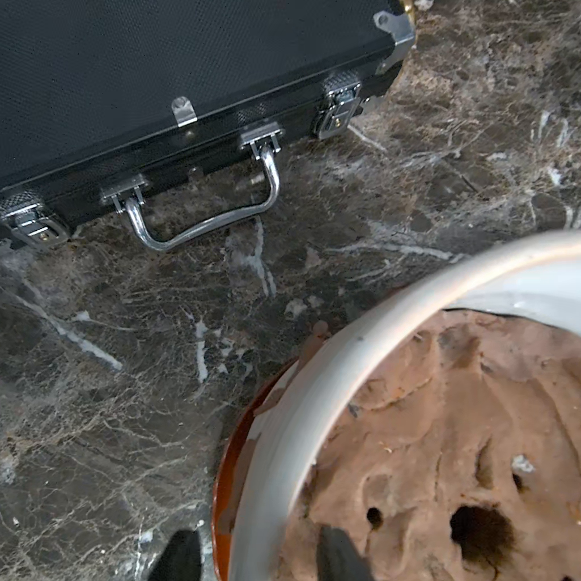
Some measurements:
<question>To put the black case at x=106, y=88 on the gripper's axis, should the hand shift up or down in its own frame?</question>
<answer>up</answer>
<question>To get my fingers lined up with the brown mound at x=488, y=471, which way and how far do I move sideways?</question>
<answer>right by 0.078 m</answer>
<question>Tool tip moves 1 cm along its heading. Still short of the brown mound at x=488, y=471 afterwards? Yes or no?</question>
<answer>yes</answer>
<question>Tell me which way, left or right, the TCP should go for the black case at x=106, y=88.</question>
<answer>left</answer>
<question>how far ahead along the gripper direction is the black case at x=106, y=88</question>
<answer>0.185 m</answer>
